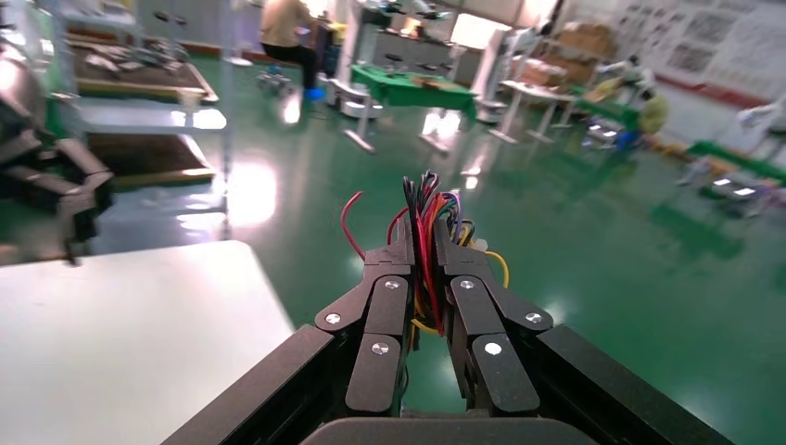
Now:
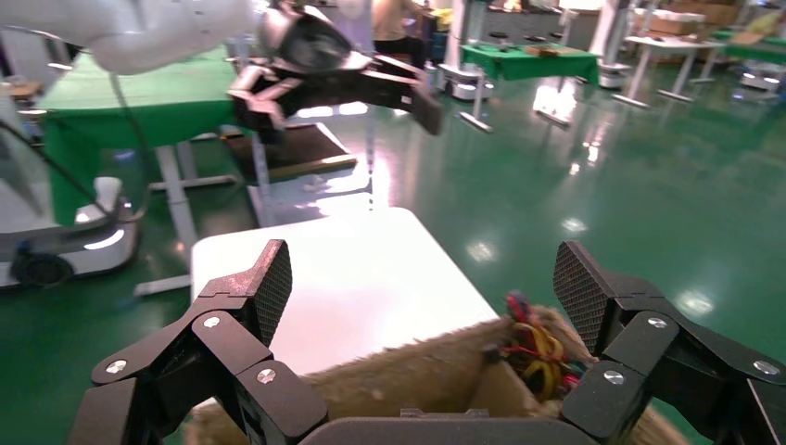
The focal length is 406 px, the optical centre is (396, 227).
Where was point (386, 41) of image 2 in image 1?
[276, 46]
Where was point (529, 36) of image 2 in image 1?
[421, 64]
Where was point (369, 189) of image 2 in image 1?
[223, 209]
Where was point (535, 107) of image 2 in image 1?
[423, 131]
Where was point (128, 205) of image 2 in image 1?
out of view
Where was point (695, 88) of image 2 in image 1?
[556, 132]
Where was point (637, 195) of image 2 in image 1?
[498, 226]
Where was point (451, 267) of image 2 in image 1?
[277, 313]
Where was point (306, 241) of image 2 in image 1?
[109, 279]
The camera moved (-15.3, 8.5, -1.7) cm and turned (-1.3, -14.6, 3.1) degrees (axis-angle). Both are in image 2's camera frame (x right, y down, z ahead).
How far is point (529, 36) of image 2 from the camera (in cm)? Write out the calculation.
Same point in image 1: (421, 64)
Lens distortion: small
Corrected for the turn = (421, 64) rotated by (1.3, 14.6, -3.1) degrees = (520, 41)
Shift in x = 520 - 529 = -9 px, too small to triangulate
Depth: about 648.6 cm
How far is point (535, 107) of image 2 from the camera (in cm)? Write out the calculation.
Same point in image 1: (423, 131)
Lens distortion: small
Corrected for the turn = (423, 131) rotated by (1.3, 14.6, -3.1) degrees = (526, 112)
Shift in x = 526 - 535 = -9 px, too small to triangulate
Depth: about 426.5 cm
